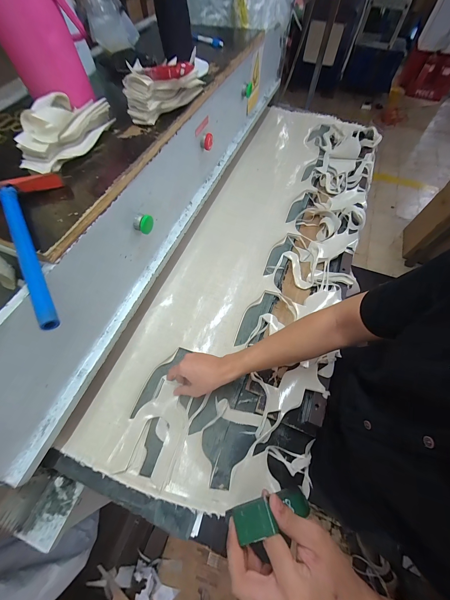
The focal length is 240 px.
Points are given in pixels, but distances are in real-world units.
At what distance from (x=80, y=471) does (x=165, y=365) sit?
249 millimetres

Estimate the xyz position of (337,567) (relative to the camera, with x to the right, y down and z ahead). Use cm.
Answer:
(11.1, 26.4, 23.3)

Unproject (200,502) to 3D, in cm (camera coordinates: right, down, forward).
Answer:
(-4.6, 37.8, 44.2)

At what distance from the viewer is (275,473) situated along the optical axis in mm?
489

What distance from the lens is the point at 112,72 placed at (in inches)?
24.30

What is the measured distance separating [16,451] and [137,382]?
218 millimetres

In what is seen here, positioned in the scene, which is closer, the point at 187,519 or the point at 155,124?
the point at 187,519

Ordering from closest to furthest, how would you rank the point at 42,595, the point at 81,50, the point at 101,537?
the point at 81,50 → the point at 42,595 → the point at 101,537

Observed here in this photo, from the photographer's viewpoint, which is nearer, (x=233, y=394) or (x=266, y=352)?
(x=266, y=352)

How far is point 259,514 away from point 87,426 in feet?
1.332

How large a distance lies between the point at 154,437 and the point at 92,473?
0.123 metres

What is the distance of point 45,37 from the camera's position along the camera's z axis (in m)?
0.401

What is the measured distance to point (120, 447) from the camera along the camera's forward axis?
1.570 feet

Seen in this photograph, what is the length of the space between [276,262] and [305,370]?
325mm

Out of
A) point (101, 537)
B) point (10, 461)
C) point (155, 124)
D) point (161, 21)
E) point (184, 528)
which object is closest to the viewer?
point (10, 461)

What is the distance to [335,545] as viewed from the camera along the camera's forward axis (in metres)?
0.246

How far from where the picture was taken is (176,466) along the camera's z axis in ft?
1.523

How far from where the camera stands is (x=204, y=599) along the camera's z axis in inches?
42.68

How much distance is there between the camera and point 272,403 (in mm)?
524

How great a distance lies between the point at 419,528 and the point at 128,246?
1.909ft

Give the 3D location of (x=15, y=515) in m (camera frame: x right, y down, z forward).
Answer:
(-0.398, 0.409, 0.449)

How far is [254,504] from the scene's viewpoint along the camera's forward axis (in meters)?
0.262

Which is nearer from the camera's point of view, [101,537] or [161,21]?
[161,21]
